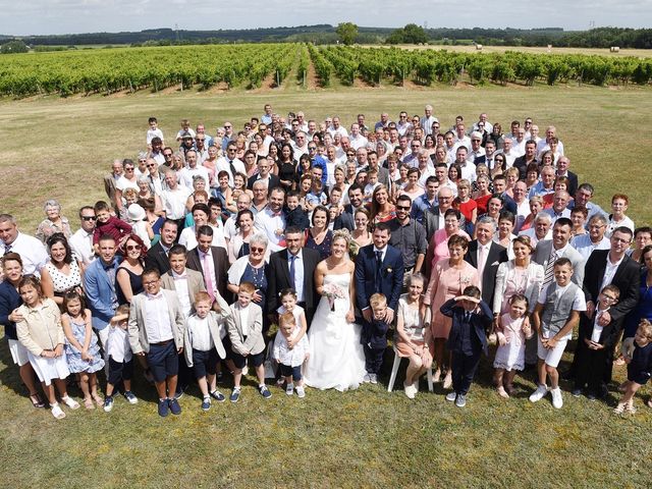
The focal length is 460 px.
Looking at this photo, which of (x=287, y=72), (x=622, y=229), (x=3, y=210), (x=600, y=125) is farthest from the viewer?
(x=287, y=72)

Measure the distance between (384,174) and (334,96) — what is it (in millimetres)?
27391

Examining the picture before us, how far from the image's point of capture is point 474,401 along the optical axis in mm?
6016

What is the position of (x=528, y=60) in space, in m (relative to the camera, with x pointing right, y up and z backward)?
(18.48, 16.80, -41.59)

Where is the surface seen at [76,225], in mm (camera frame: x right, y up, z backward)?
(-6707, 508, -12258)

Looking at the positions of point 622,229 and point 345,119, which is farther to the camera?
point 345,119

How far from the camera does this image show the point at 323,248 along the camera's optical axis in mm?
6578

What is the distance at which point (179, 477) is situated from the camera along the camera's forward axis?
497 centimetres

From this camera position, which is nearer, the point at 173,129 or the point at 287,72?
the point at 173,129

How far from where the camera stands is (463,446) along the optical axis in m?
5.33

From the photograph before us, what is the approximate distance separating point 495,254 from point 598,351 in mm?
1794

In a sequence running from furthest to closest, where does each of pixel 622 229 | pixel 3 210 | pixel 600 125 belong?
pixel 600 125 → pixel 3 210 → pixel 622 229

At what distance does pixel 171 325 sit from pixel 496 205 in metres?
4.84

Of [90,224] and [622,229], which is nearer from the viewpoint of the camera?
[622,229]

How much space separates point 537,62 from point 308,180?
40.5m

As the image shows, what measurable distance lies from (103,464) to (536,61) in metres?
46.0

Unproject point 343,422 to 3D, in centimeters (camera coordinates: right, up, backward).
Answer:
(22, -223, -571)

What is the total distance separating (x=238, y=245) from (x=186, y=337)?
154 centimetres

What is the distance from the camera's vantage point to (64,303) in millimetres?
5680

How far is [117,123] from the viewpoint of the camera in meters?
26.2

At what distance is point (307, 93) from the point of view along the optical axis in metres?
37.6

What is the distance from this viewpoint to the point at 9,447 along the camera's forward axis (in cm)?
539

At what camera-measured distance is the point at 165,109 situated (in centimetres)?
3094
